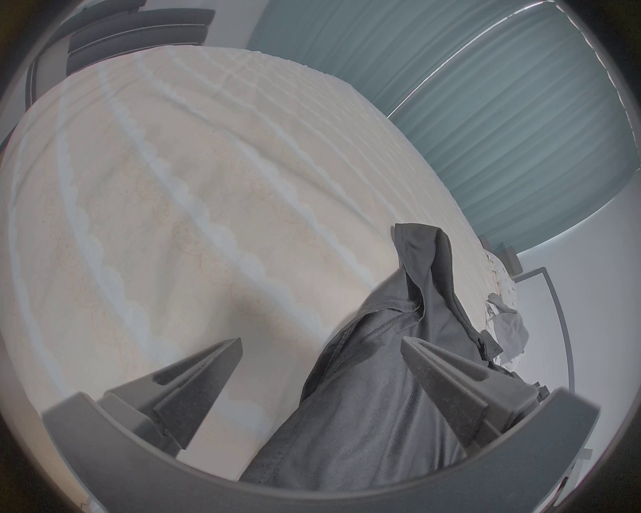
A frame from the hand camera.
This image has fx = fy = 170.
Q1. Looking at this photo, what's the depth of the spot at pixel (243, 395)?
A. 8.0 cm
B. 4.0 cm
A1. A. 8.0 cm

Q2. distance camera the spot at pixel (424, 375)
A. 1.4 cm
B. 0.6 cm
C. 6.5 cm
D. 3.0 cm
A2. C. 6.5 cm

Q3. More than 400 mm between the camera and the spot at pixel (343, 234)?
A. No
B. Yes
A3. A. No

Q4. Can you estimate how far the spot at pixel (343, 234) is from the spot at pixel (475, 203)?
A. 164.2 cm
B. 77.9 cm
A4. A. 164.2 cm

